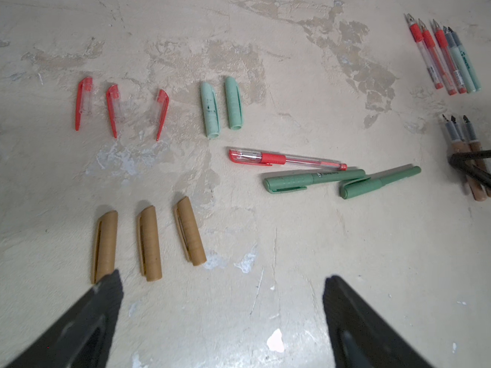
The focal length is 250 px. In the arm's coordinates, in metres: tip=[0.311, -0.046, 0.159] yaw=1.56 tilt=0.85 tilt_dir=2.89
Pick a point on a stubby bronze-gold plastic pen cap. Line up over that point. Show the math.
Stubby bronze-gold plastic pen cap: pixel (185, 218)
Where the gripper would land: (176, 266)
Error right in the image ≈ 0.005 m
Error up in the image ≈ 0.038 m
Image right, in the arm's axes = (cos(yaw), sin(yaw)) = (cos(1.56), sin(1.56)) = (0.011, 1.000)
Image up, in the arm's axes = (-sin(yaw), cos(yaw)) = (-1.000, 0.011)
Move = error right × image right + error up × image up = 0.005 × (0.011, 1.000) + 0.038 × (-1.000, 0.011) = (-0.038, 0.005) m
Goal = tip + move = (0.311, -0.046) + (-0.038, 0.005) = (0.273, -0.041) m
Length of the move = √((-0.038)² + 0.005²) = 0.038 m
Lined up already (within 0.02 m)? 0.038 ≥ 0.02, so no
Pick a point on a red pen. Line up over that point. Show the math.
Red pen: pixel (240, 155)
Where the gripper would land: (176, 266)
Error right in the image ≈ 0.060 m
Error up in the image ≈ 0.101 m
Image right, in the arm's axes = (cos(yaw), sin(yaw)) = (cos(1.56), sin(1.56)) = (0.011, 1.000)
Image up, in the arm's axes = (-sin(yaw), cos(yaw)) = (-1.000, 0.011)
Move = error right × image right + error up × image up = 0.060 × (0.011, 1.000) + 0.101 × (-1.000, 0.011) = (-0.100, 0.061) m
Goal = tip + move = (0.311, -0.046) + (-0.100, 0.061) = (0.211, 0.015) m
Length of the move = √((-0.100)² + 0.061²) = 0.117 m
Lined up already (within 0.02 m)? 0.117 ≥ 0.02, so no
